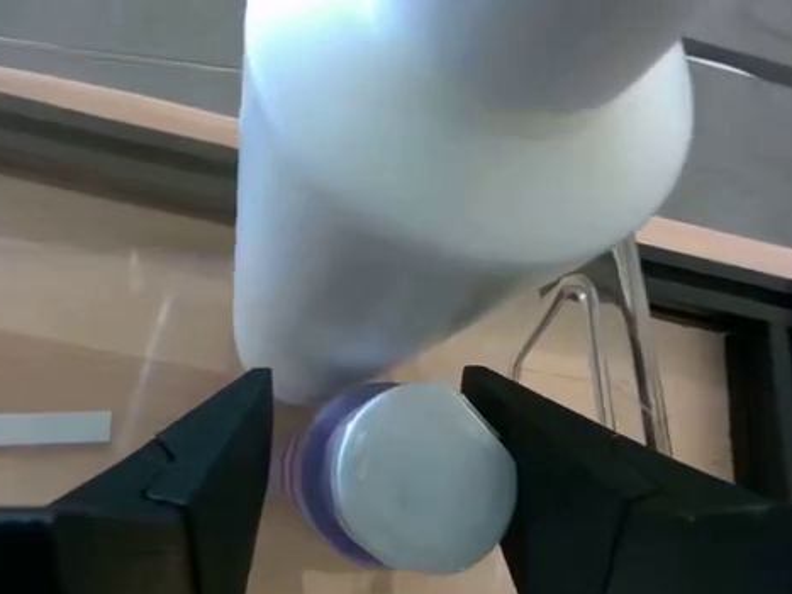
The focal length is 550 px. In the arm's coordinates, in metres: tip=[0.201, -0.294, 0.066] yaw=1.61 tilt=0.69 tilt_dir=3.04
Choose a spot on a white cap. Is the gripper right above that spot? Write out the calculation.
White cap: pixel (424, 472)
Spot straight below the gripper: (380, 394)
Gap right in the image: about 0.001 m
Gap up in the image: about -0.015 m
Image right, in the arm's axes = (cos(yaw), sin(yaw)) = (cos(1.61), sin(1.61)) = (-0.039, 0.999)
Image up, in the arm's axes = (-sin(yaw), cos(yaw)) = (-0.999, -0.039)
Move = gap right * image right + gap up * image up = 0.001 * (-0.039, 0.999) + (-0.015) * (-0.999, -0.039) = (0.015, 0.002) m
Target = tip + move = (0.201, -0.294) + (0.015, 0.002) = (0.216, -0.292) m
Distance to move = sqrt(0.015^2 + 0.002^2) = 0.015 m
Lined up (within 0.02 m)? 0.015 < 0.02, so yes
